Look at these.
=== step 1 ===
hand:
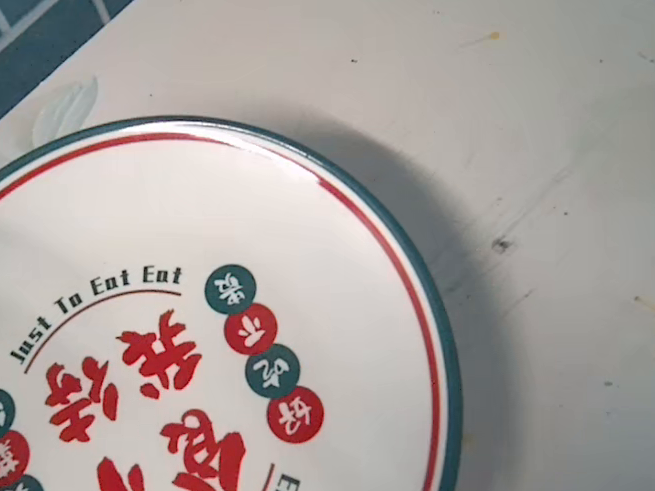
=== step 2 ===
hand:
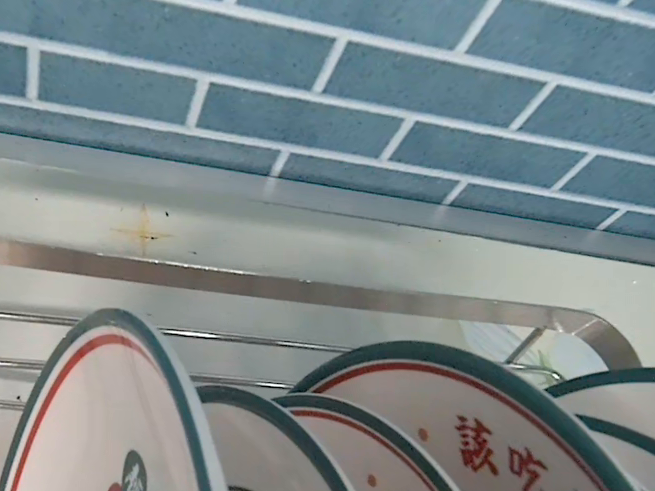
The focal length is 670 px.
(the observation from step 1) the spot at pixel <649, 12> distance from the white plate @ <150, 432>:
26 centimeters.
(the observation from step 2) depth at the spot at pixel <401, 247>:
44 centimeters.
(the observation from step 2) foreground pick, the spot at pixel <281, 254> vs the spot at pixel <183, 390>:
The spot at pixel <183, 390>.
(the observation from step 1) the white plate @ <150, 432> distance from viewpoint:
22 centimeters.
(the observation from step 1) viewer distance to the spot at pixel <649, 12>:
33 centimeters.
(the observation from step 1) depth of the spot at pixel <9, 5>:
42 centimeters.
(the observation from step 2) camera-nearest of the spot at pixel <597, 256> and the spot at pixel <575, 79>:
The spot at pixel <575, 79>.
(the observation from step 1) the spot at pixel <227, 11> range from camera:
39 centimeters.
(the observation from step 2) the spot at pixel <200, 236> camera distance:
38 centimeters.
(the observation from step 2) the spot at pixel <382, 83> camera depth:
41 centimeters.
